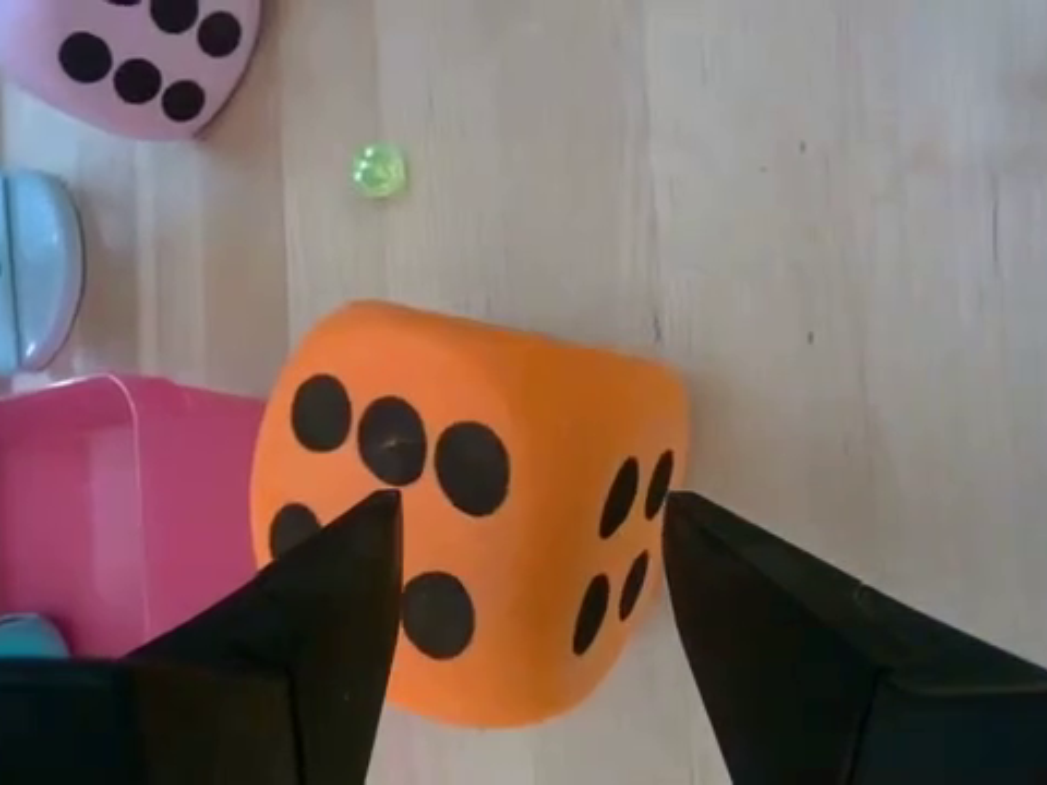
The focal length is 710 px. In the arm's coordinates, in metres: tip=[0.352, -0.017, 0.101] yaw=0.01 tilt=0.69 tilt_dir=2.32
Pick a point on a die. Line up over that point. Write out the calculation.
Die: at (522, 428)
Going straight down, the gripper lands at: (560, 521)
Error right in the image ≈ -0.005 m
Error up in the image ≈ 0.016 m
Image right, in the arm's axes = (cos(yaw), sin(yaw)) = (cos(0.01), sin(0.01)) = (1.000, 0.010)
Image up, in the arm's axes = (-sin(yaw), cos(yaw)) = (-0.010, 1.000)
Move = error right · image right + error up · image up = -0.005 · (1.000, 0.010) + 0.016 · (-0.010, 1.000) = (-0.005, 0.016) m
Target = tip + move = (0.352, -0.017) + (-0.005, 0.016) = (0.347, -0.001) m
Length of the move = √((-0.005)² + 0.016²) = 0.017 m
Lined up to begin with (within 0.02 m)? 0.017 < 0.02, so yes
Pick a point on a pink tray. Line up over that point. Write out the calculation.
Pink tray: at (46, 502)
Going straight down, the gripper lands at: (560, 521)
Error right in the image ≈ -0.297 m
Error up in the image ≈ 0.003 m
Image right, in the arm's axes = (cos(yaw), sin(yaw)) = (cos(0.01), sin(0.01)) = (1.000, 0.010)
Image up, in the arm's axes = (-sin(yaw), cos(yaw)) = (-0.010, 1.000)
Move = error right · image right + error up · image up = -0.297 · (1.000, 0.010) + 0.003 · (-0.010, 1.000) = (-0.297, 0.000) m
Target = tip + move = (0.352, -0.017) + (-0.297, 0.000) = (0.055, -0.017) m
Length of the move = √((-0.297)² + 0.000²) = 0.297 m
Lined up to begin with (within 0.02 m)? 0.297 ≥ 0.02, so no
